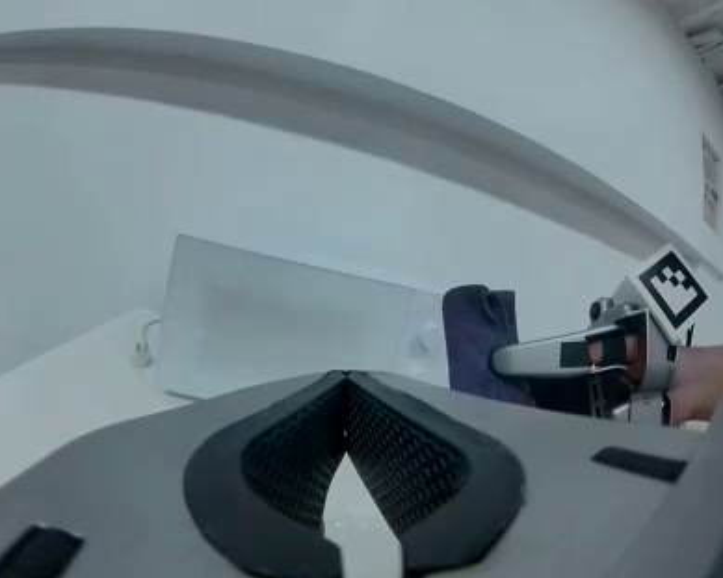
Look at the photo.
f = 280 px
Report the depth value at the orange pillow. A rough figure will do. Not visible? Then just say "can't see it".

can't see it

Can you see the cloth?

yes

